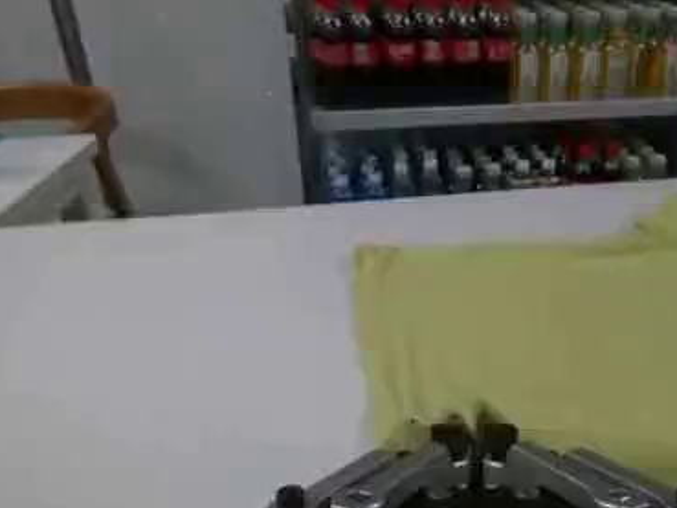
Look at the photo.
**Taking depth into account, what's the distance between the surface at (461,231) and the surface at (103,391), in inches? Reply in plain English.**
The segment joining the surface at (461,231) and the surface at (103,391) has a length of 13.6 in.

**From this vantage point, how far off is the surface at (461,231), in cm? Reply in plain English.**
In this image, the depth of the surface at (461,231) is roughly 59.4 cm.

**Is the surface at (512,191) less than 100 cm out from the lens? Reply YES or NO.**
YES

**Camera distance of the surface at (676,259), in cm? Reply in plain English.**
Along the camera's viewing axis, the surface at (676,259) is 50.3 cm out.

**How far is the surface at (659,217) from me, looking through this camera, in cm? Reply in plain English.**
Seen from the camera, the surface at (659,217) lies at a depth of 58.1 cm.

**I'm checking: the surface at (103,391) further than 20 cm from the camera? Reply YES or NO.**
YES

